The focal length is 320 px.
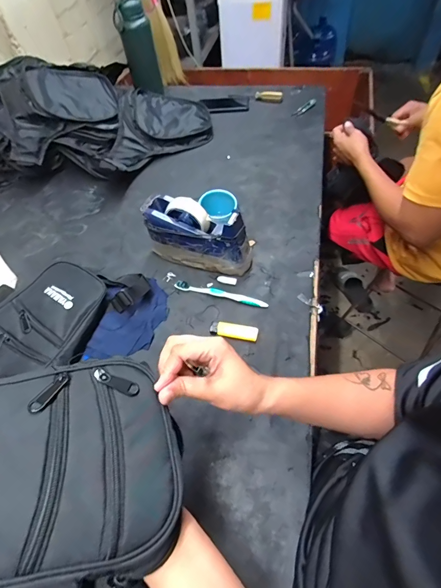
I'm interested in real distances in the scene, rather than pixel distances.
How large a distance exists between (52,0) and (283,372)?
1.75 m

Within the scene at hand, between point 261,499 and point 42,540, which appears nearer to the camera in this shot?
point 42,540

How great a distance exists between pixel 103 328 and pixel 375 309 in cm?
134.5

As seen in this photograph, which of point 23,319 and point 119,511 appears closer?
point 119,511

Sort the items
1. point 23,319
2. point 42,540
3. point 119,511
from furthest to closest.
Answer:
1. point 23,319
2. point 119,511
3. point 42,540

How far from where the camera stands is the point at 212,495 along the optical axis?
41.3cm

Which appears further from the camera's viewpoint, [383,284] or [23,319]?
[383,284]

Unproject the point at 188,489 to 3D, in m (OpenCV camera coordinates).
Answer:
(-0.041, 0.254, 0.416)

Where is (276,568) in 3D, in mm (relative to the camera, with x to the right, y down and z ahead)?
(64, 312, 364)

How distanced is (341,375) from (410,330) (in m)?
1.31

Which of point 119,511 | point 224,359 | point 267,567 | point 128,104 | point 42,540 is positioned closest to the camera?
point 42,540

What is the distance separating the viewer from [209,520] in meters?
0.40

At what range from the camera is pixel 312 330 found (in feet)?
1.76

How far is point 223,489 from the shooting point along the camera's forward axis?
1.368 ft

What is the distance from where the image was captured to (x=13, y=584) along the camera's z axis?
0.678ft

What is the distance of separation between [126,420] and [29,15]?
5.353 ft

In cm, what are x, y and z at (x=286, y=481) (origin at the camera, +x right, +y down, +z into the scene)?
(8.5, 24.2, 41.5)

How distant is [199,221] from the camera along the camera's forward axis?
57.6 cm

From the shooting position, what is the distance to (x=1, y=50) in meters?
1.20

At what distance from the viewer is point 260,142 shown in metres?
0.88

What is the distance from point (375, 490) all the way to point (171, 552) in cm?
17.2

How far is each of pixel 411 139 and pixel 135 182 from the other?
29.16 inches

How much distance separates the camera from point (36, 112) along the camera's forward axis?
747 millimetres
